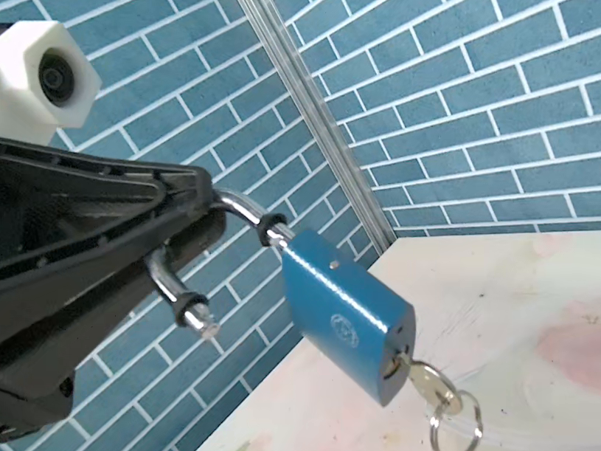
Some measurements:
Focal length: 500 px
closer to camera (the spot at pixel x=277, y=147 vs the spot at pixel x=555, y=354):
the spot at pixel x=555, y=354
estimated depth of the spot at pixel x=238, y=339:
783 millimeters
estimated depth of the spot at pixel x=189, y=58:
763 millimeters
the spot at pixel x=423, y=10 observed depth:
598 millimeters
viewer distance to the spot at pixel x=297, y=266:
128 millimeters
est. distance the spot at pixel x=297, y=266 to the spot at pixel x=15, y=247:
76 millimeters
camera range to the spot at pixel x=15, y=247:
145 millimeters
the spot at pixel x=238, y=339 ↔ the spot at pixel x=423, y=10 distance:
509 millimeters
